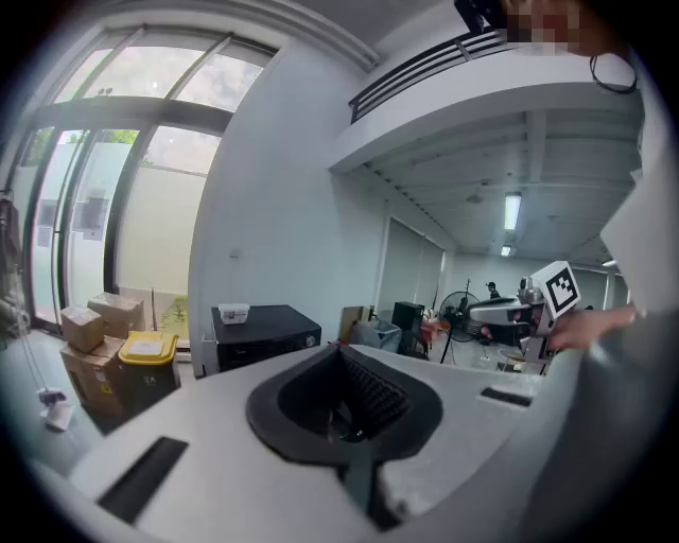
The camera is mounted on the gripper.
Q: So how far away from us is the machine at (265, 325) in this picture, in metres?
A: 0.85 m
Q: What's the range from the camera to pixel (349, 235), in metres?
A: 2.03 m
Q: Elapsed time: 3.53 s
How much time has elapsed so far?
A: 3.53 s
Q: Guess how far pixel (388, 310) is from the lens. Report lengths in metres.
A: 2.95 m
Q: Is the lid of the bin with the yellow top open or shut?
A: Shut
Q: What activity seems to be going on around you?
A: Someone handling a gripper device
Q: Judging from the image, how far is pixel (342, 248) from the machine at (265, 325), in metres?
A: 1.34 m
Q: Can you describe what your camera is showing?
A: A fisheye view of a white, high-ceilinged room with tall windows, cardboard boxes, a yellow-lidded bin, a black cabinet-like unit, a fan, and a person at the right holding a device with a black-and-white square marker.
